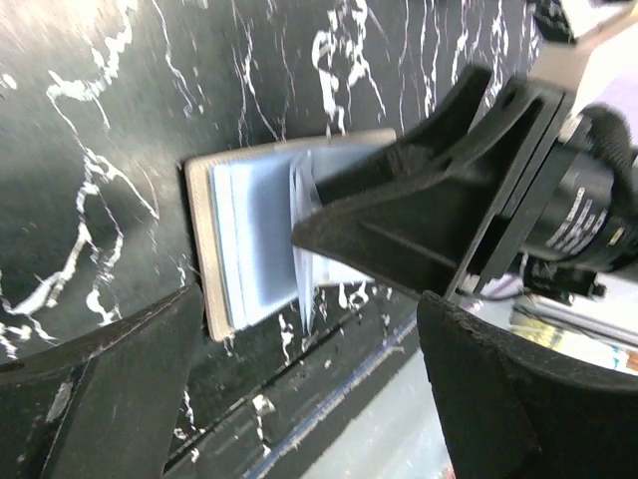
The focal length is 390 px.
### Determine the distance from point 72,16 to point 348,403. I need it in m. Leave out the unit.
0.35

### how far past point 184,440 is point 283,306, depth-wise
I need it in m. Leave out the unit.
0.04

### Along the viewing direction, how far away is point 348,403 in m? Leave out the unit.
0.37

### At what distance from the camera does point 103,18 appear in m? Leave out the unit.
0.15

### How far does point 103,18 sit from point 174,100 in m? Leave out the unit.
0.04

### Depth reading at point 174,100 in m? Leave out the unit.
0.18

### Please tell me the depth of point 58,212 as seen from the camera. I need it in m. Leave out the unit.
0.15

